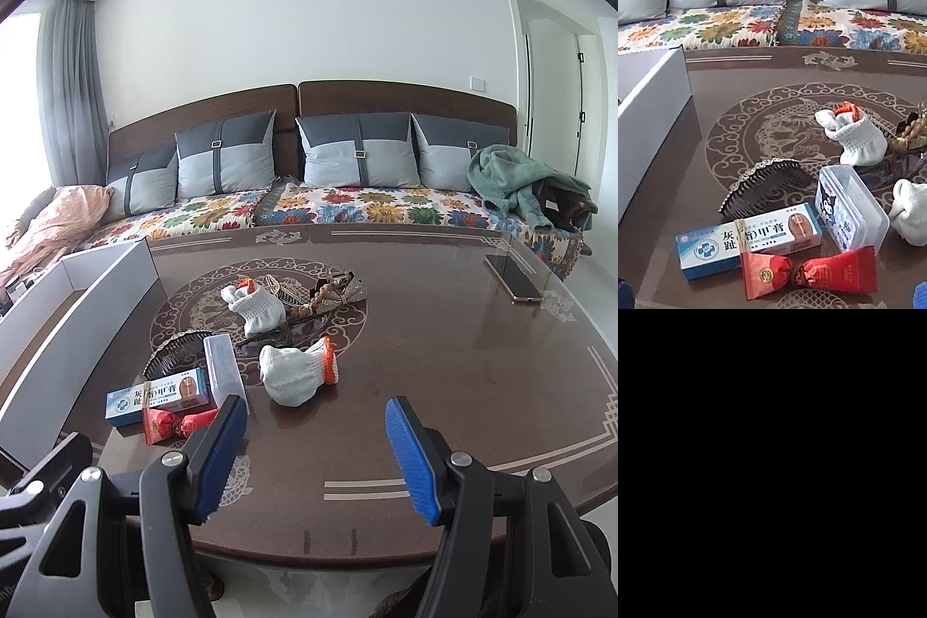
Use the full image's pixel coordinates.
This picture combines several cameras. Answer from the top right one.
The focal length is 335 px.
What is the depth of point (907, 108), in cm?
52.0
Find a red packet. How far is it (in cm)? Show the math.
Pixel: (807, 272)
Endpoints: (799, 270), (876, 270)
Span in pixels = 876 - 799 = 77 px
Real span ≈ 7.1 cm
Distance from the camera = focal length × real span / span in pixels = 335 × 7.1 / 77 = 30.9 cm
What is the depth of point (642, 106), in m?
0.418
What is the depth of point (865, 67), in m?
0.645
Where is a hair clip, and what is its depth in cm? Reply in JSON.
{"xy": [921, 128], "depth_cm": 42.2}
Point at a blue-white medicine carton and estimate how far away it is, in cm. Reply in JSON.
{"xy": [753, 244], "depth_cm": 31.7}
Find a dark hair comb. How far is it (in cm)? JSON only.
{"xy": [764, 183], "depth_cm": 39.4}
